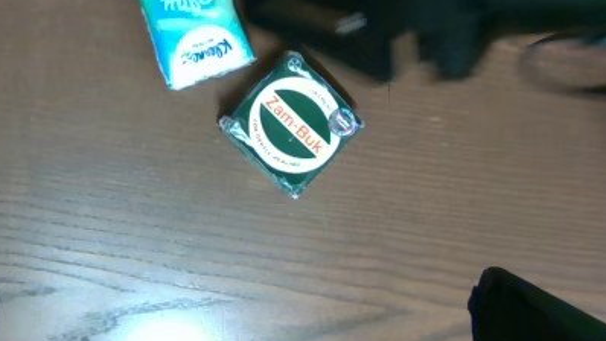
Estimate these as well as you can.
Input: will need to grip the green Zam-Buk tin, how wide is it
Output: Around 2.5 inches
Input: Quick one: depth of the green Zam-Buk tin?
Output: Around 11.5 inches
